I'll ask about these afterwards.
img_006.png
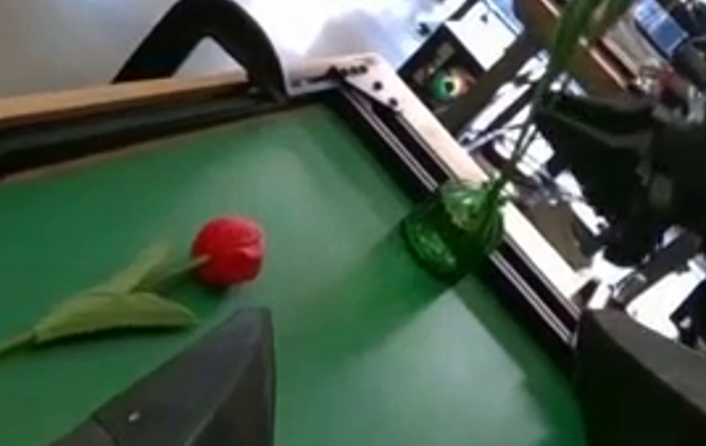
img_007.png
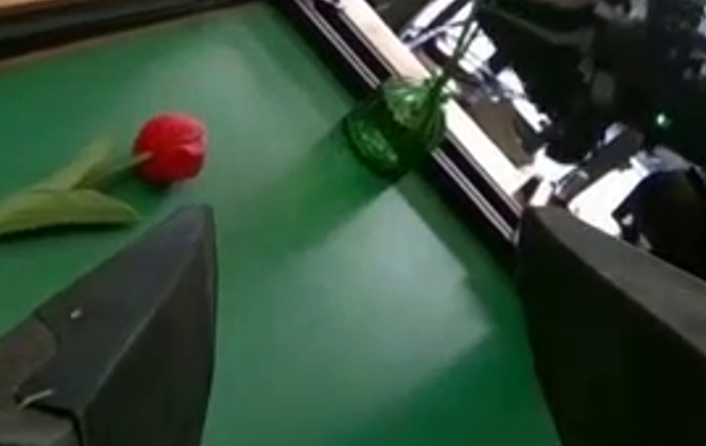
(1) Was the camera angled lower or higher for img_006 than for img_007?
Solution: Higher
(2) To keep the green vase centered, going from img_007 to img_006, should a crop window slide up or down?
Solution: Down
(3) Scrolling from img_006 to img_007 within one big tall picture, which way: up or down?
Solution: Down
